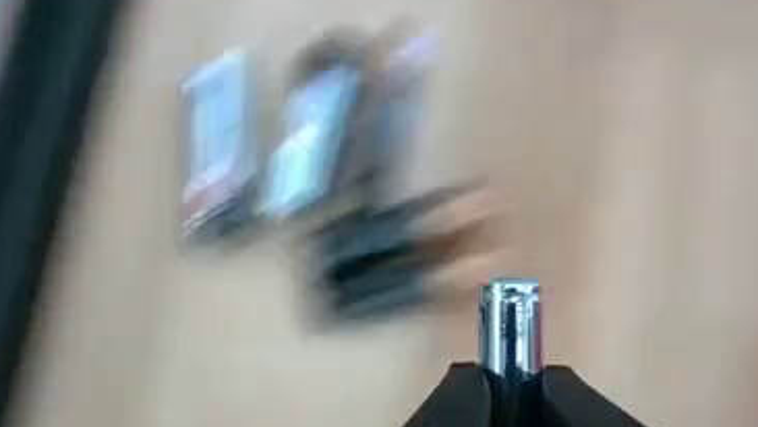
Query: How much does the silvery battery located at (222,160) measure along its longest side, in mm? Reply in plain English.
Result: Maybe 49 millimetres.
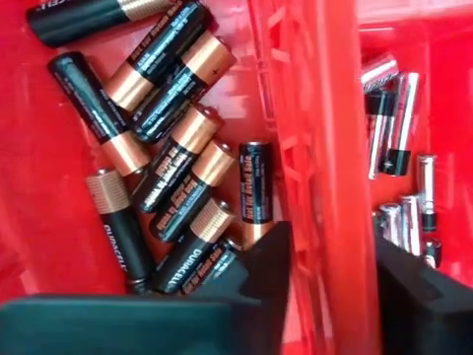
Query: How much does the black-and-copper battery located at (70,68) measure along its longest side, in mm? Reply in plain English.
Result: Maybe 53 millimetres.
